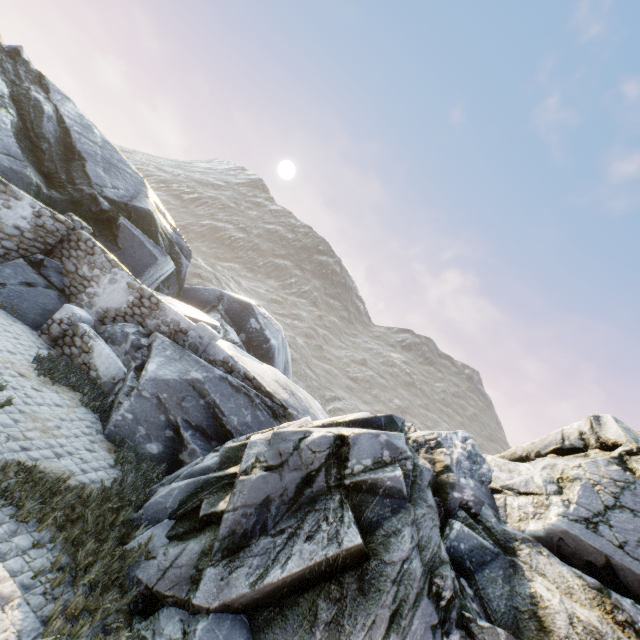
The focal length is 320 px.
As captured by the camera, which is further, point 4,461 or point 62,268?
point 62,268

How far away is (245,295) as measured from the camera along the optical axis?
58125 millimetres

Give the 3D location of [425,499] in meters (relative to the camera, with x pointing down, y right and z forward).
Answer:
(2.91, 1.71, 5.18)

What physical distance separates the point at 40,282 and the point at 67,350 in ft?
9.08

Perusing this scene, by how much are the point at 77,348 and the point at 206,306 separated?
11107 mm

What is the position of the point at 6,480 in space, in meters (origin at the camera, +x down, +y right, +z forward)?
(2.39, -4.66, 4.76)

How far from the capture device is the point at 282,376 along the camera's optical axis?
664 inches

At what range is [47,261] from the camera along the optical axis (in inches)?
418

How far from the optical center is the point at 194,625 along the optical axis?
13.1ft

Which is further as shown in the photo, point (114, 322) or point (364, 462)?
point (114, 322)

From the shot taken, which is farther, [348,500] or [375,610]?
[348,500]

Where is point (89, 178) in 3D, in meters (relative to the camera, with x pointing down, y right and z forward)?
(-6.02, -9.81, 13.62)

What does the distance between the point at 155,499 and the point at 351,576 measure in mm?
3694

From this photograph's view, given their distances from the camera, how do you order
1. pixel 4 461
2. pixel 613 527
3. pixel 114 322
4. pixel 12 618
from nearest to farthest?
pixel 12 618 < pixel 613 527 < pixel 4 461 < pixel 114 322

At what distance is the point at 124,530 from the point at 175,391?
3.50m

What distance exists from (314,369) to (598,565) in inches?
1742

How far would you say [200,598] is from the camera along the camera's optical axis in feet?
13.7

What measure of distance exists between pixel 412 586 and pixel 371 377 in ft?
195

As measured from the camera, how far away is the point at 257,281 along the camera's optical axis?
253ft

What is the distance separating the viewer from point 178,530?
17.7ft

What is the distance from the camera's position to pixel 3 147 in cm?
1095

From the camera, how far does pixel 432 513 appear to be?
16.3ft

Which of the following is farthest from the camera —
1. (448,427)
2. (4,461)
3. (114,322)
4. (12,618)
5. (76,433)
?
(448,427)
